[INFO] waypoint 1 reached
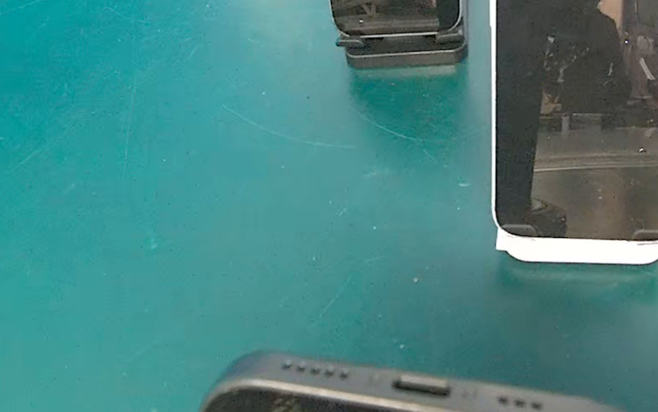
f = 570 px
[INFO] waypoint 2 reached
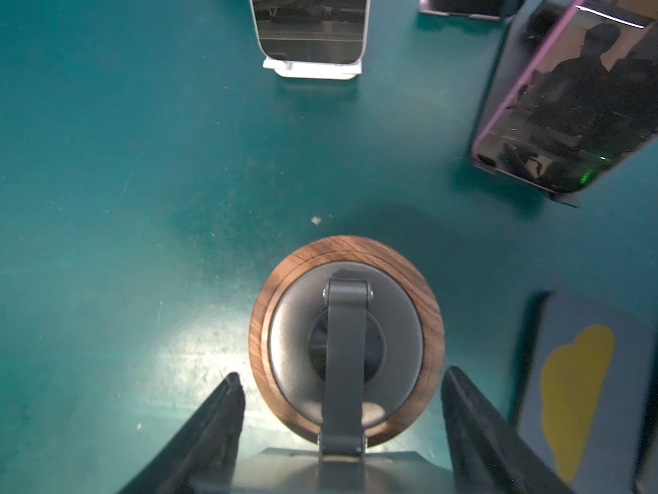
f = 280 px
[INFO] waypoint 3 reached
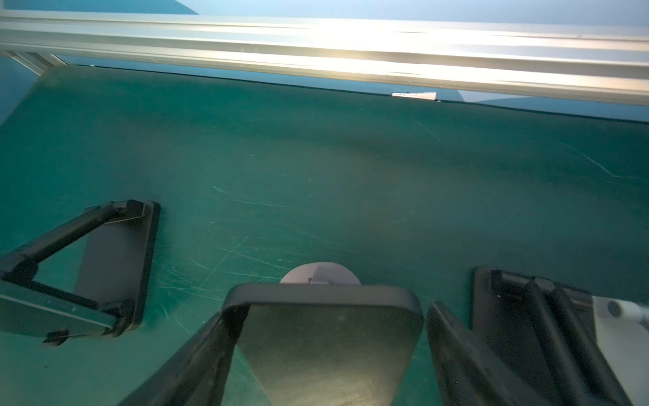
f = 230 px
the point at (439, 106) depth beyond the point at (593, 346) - 0.128 metres
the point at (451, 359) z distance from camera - 0.080 metres
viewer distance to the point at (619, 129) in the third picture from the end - 0.192 metres
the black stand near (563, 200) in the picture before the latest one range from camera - 0.181 metres
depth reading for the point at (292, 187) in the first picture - 0.292 metres
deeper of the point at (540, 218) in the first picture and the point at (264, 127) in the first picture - The point at (264, 127) in the first picture
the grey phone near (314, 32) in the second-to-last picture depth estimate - 0.173 metres
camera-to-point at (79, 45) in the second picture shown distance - 0.215 metres
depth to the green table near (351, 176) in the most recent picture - 0.230 metres
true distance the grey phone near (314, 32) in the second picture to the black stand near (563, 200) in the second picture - 0.197 metres
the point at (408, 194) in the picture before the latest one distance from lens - 0.196 metres
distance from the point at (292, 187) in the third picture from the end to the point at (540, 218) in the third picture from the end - 0.126 metres
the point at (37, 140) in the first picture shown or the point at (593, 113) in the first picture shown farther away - The point at (37, 140) in the first picture shown
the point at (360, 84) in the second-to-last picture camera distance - 0.203 metres
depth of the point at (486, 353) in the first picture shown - 0.222 metres
